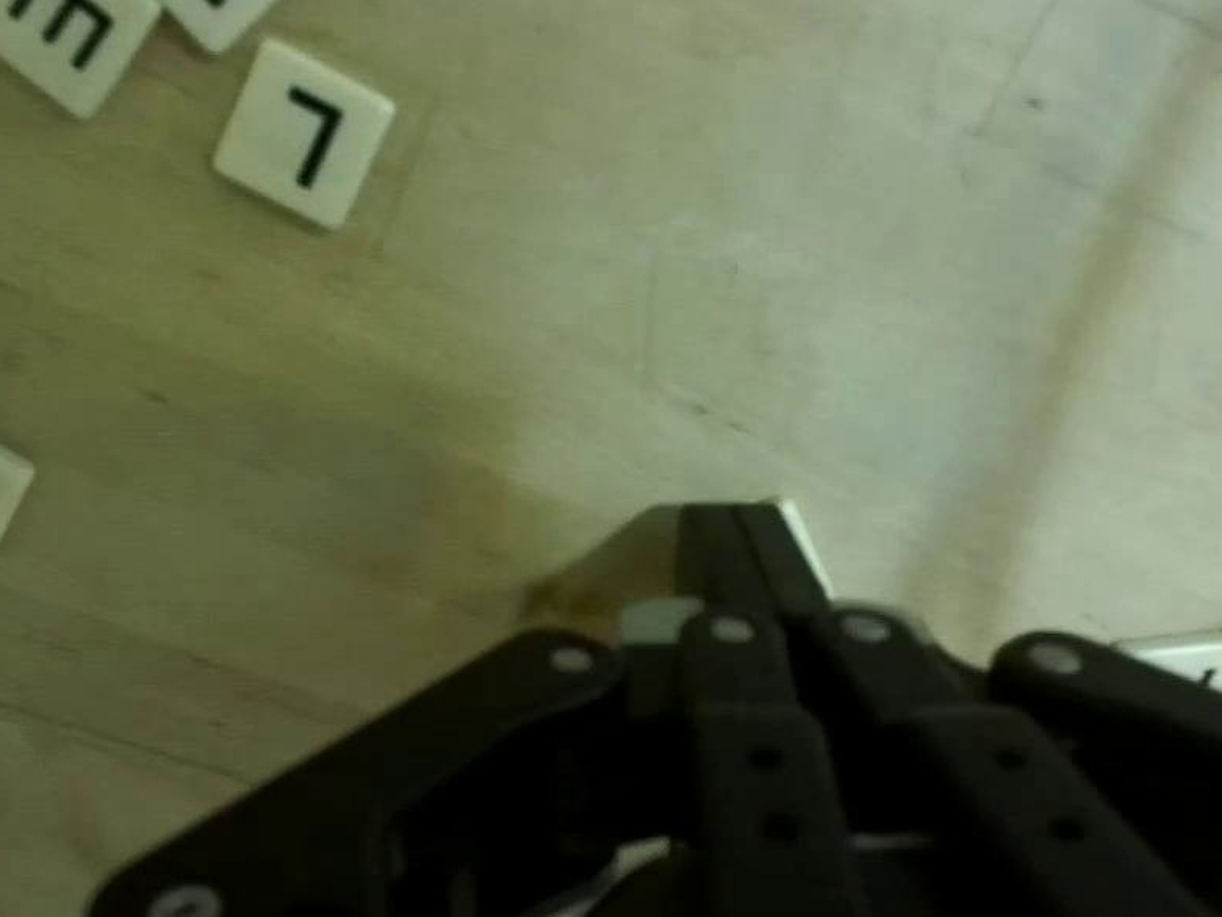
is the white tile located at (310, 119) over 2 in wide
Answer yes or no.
no
